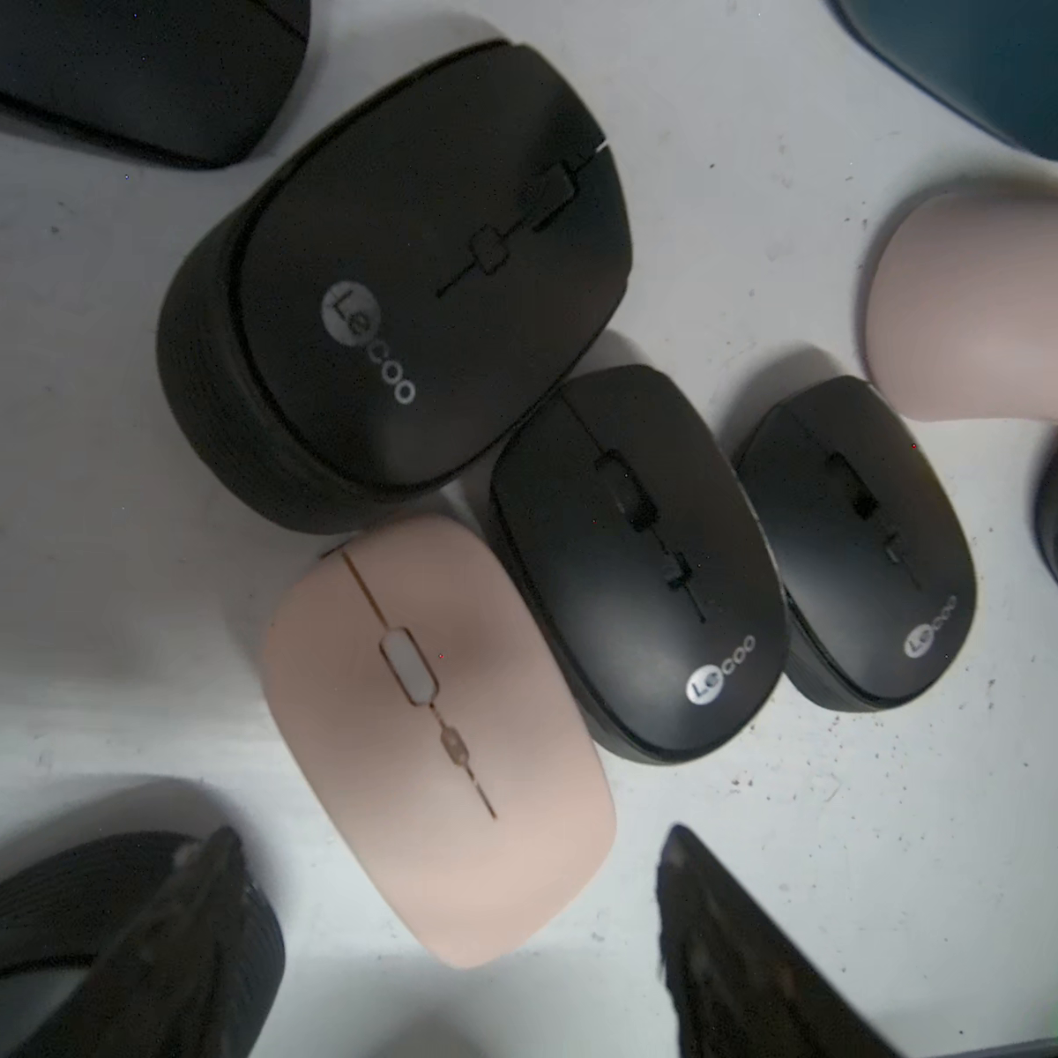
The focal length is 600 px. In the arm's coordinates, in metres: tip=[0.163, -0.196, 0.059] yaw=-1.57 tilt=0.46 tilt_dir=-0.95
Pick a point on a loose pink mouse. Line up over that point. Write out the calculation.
Loose pink mouse: pixel (430, 733)
Going straight down, the gripper lands at: (399, 764)
Gap right in the picture ~ 0.006 m
Gap up in the picture ~ 0.005 m
Picture right, in the arm's axes = (cos(yaw), sin(yaw)) = (cos(-1.57), sin(-1.57)) = (0.001, -1.000)
Picture up, in the arm's axes = (-sin(yaw), cos(yaw)) = (1.000, 0.001)
Move = gap right * picture right + gap up * picture up = 0.006 * (0.001, -1.000) + 0.005 * (1.000, 0.001) = (0.005, -0.006) m
New position = tip + move = (0.163, -0.196) + (0.005, -0.006) = (0.168, -0.202) m
Distance to move = sqrt(0.005**2 + (-0.006)**2) = 0.008 m
Already lined up (within 0.02 m)? 0.008 < 0.02, so yes
